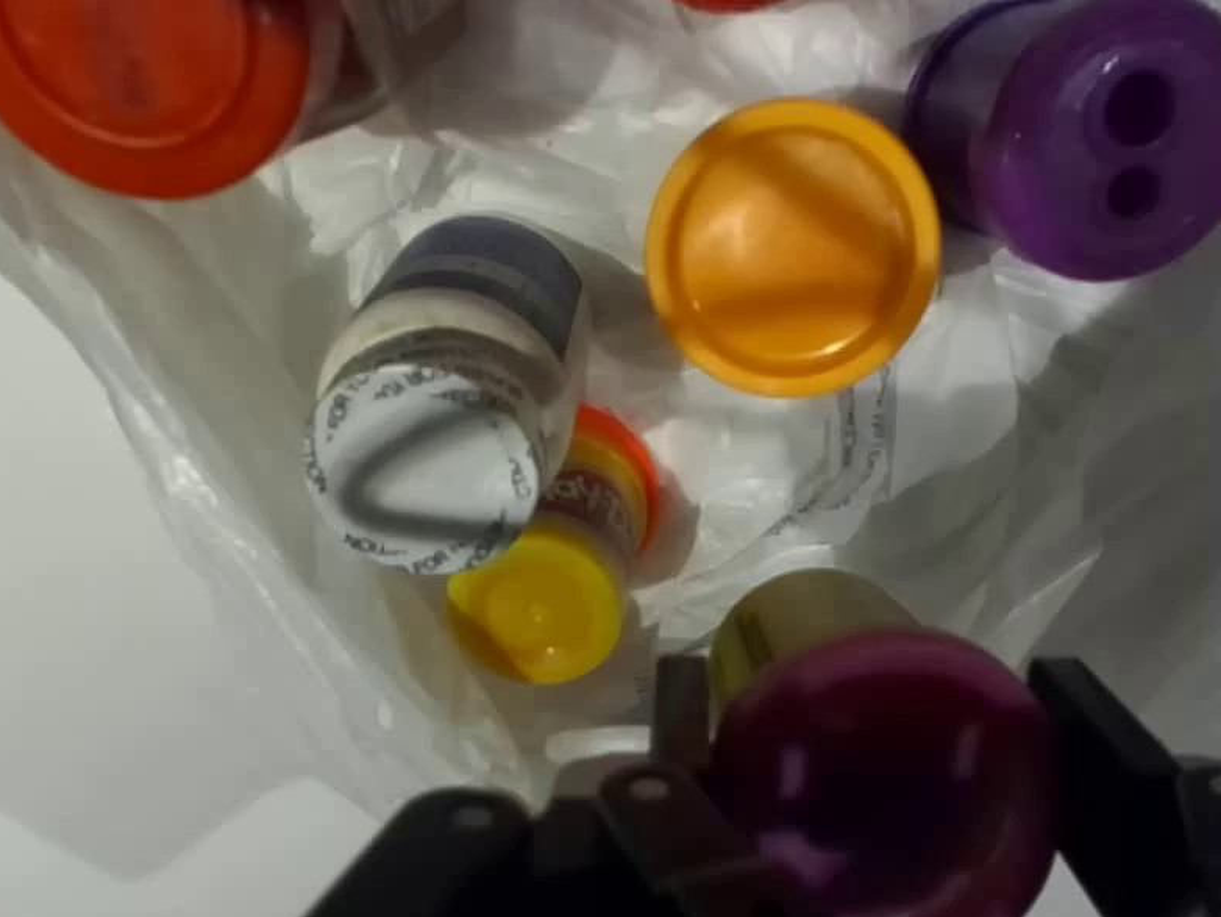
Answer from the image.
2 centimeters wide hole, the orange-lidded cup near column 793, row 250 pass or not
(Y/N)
N

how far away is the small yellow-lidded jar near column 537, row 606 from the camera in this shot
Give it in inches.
roughly 9.4 inches

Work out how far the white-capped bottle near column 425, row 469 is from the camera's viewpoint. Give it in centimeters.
roughly 18.8 centimeters

